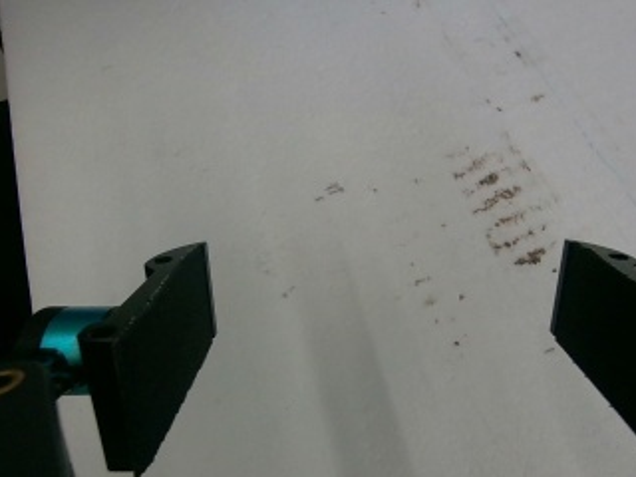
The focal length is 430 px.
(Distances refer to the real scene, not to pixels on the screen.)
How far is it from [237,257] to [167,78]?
0.411 feet

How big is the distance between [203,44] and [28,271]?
6.47 inches

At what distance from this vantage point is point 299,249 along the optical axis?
0.720 feet

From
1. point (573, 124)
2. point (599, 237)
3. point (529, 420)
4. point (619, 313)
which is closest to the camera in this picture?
point (619, 313)

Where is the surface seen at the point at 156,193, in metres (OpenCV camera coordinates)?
(-0.088, -0.024, 0.238)

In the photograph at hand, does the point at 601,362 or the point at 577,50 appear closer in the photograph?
the point at 601,362

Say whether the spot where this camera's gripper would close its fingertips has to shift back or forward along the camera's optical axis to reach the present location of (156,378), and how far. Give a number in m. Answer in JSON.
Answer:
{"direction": "back", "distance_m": 0.035}

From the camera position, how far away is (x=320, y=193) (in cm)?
22.9

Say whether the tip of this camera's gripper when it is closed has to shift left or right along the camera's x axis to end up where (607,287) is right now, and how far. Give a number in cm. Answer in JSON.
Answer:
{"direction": "right", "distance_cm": 4.3}

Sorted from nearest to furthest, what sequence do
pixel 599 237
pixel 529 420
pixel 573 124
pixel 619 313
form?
pixel 619 313
pixel 529 420
pixel 599 237
pixel 573 124

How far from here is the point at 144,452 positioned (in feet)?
0.24

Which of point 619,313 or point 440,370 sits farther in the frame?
point 440,370

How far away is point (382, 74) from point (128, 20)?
0.17 metres

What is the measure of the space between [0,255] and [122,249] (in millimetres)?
170

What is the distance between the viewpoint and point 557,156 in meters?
0.22

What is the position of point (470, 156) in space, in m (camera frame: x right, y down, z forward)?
(0.082, -0.044, 0.228)

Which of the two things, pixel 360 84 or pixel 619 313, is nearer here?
pixel 619 313

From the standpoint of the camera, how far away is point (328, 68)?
0.26 m

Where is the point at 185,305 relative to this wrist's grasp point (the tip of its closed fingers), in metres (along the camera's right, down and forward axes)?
(-0.041, 0.007, -0.021)

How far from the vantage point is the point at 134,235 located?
23.1 cm

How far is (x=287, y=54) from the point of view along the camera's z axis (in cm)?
26.3

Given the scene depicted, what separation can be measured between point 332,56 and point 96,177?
15.3 cm

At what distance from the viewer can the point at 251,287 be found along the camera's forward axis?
215 mm

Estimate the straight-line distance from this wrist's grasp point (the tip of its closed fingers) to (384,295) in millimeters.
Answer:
99

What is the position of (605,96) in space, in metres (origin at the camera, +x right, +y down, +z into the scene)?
(0.161, -0.080, 0.233)

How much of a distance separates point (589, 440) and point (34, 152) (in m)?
0.32

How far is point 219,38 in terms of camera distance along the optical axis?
0.27 metres
